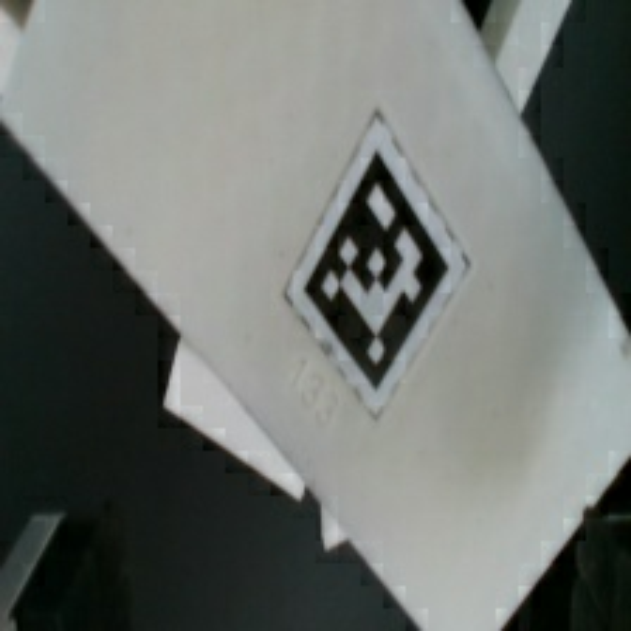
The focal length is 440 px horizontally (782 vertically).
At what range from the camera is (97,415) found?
275mm

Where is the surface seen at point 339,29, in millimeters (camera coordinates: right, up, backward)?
(3, 27, -76)

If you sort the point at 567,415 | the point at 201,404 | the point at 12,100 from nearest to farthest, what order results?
the point at 12,100
the point at 567,415
the point at 201,404

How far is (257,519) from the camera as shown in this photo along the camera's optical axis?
0.30 metres

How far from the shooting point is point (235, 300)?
8.6 centimetres

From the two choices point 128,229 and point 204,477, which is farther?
point 204,477

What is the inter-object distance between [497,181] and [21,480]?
0.31m

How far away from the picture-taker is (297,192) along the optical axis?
0.269 ft

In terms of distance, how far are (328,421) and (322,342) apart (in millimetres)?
10

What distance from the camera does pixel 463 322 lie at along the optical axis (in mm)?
90

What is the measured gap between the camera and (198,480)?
11.44 inches

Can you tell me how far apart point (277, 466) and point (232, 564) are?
0.19 m

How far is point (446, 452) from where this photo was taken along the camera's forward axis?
0.320ft

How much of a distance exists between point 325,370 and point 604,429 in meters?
0.06

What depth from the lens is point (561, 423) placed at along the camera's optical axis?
0.319 feet

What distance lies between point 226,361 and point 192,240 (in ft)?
0.05

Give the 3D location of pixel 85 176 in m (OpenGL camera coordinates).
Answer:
(-0.041, 0.013, -0.078)

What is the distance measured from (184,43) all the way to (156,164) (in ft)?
0.04

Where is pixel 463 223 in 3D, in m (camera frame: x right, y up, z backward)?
(0.027, 0.009, -0.085)

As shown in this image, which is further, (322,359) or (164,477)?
(164,477)

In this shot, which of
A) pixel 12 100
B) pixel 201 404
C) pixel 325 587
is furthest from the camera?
pixel 325 587

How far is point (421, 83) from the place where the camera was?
79mm

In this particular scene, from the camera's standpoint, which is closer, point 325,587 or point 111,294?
point 111,294
